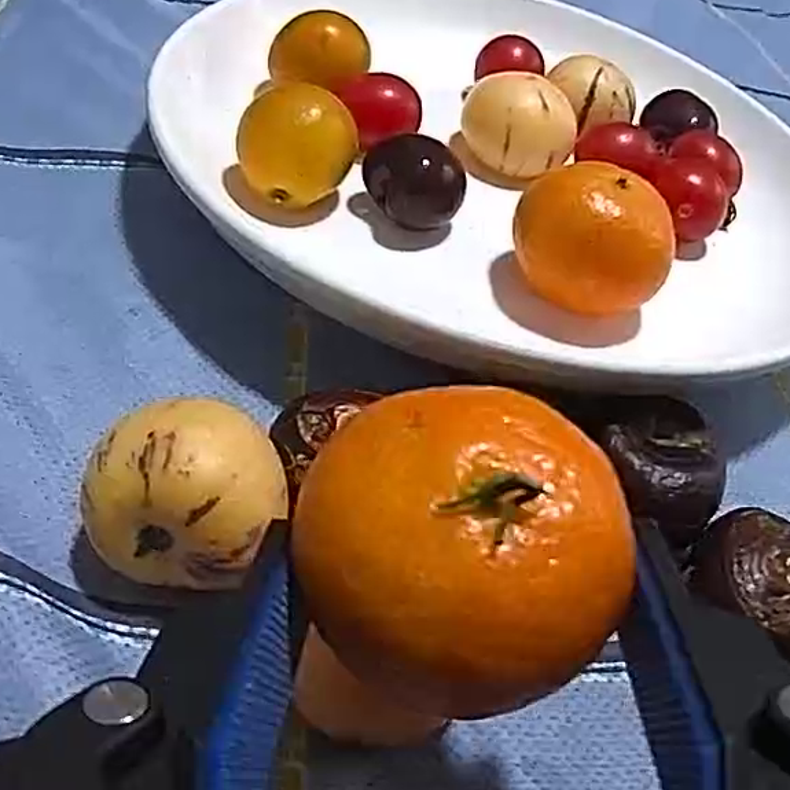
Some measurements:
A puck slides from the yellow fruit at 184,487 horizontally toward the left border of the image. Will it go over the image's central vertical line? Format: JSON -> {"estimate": "no"}
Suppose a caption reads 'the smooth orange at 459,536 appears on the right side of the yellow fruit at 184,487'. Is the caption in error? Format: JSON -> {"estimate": "no"}
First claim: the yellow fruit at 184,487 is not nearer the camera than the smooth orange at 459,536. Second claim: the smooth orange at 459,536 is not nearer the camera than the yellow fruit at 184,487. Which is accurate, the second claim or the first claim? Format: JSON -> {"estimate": "the first claim"}
